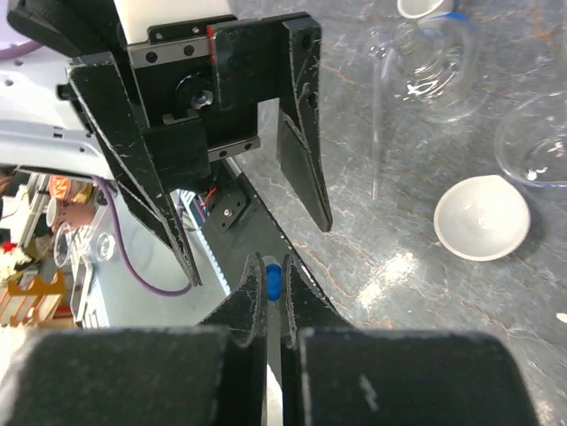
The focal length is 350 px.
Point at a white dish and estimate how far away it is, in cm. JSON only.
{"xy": [481, 217], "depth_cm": 27.2}
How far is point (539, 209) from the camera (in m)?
0.258
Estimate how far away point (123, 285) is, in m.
0.700
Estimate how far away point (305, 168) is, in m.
0.217
